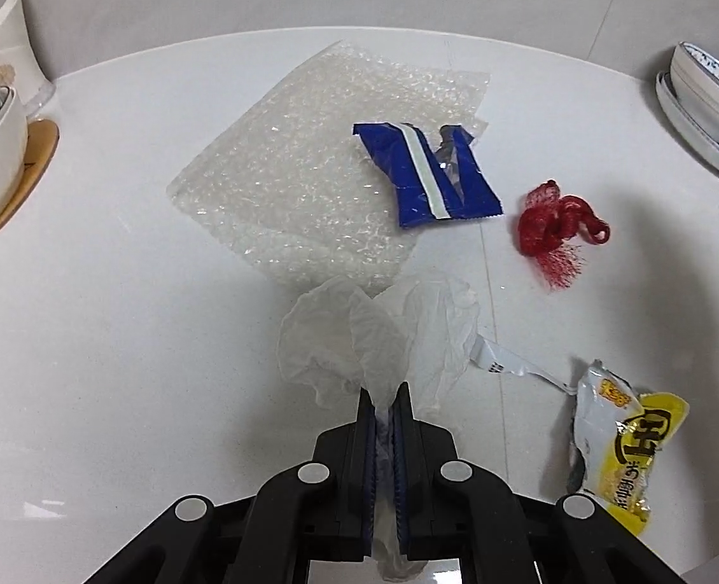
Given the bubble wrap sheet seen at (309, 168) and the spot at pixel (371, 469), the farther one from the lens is the bubble wrap sheet seen at (309, 168).
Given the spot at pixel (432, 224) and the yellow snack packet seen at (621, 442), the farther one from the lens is the spot at pixel (432, 224).
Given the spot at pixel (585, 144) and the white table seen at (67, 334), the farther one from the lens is the spot at pixel (585, 144).
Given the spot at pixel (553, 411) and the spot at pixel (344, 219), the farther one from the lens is the spot at pixel (344, 219).
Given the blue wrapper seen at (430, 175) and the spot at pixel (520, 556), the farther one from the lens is the blue wrapper seen at (430, 175).
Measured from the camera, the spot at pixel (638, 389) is 20.1 cm away.
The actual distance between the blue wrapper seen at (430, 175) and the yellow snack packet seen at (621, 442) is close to 20.1 cm.
